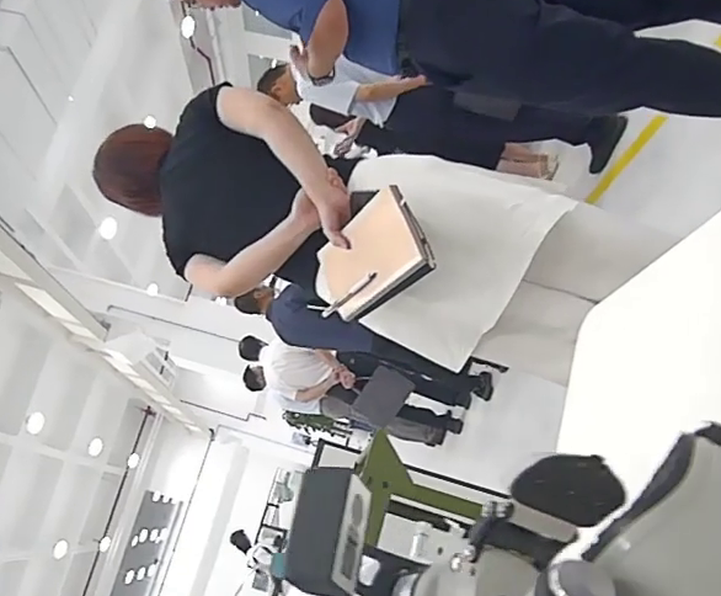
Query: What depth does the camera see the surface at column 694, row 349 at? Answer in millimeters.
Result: 464 mm.
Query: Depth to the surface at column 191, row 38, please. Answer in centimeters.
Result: 675.7 cm.
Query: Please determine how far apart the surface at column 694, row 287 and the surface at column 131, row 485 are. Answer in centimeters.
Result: 663.0 cm.
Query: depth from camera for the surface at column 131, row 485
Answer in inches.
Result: 241.1 in.
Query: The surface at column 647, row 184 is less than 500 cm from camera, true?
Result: Yes.
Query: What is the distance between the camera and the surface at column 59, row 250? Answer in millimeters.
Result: 5126 mm.
